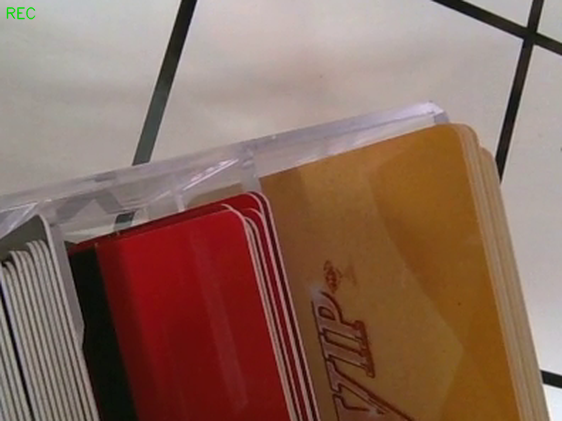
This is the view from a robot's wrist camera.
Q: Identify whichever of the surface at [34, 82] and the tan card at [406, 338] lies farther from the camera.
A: surface at [34, 82]
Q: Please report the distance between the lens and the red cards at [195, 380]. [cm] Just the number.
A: 8.7
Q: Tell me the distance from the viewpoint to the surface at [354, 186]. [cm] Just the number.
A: 9.2
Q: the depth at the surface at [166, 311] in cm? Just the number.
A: 9.0
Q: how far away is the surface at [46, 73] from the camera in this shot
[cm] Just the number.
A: 14.2
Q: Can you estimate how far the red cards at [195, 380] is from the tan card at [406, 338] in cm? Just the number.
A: 3.5
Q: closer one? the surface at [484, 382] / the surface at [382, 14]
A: surface at [484, 382]
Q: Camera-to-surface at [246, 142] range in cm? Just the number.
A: 15.2
